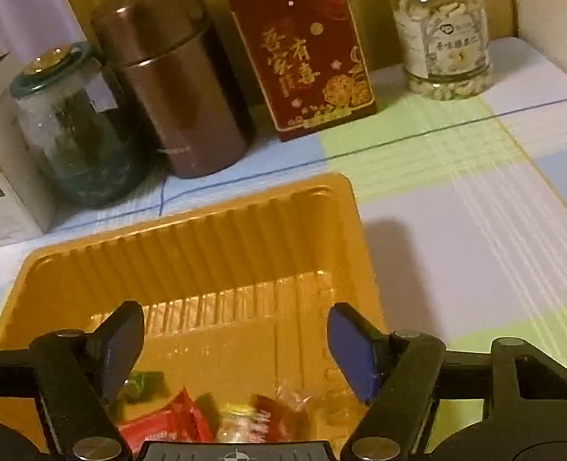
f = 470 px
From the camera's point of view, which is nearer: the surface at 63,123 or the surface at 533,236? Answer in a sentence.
It looks like the surface at 533,236 is nearer.

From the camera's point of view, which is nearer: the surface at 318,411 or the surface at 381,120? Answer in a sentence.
It looks like the surface at 318,411 is nearer.

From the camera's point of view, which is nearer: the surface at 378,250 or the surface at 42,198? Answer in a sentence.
It looks like the surface at 378,250 is nearer.

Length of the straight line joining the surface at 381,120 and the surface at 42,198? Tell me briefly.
Best guess: 37.9 cm.

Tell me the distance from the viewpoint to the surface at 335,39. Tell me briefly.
41.5 cm or so.

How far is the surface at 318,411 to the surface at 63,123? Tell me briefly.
Roughly 34.8 cm.

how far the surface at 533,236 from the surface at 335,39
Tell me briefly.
Best guess: 24.7 cm.

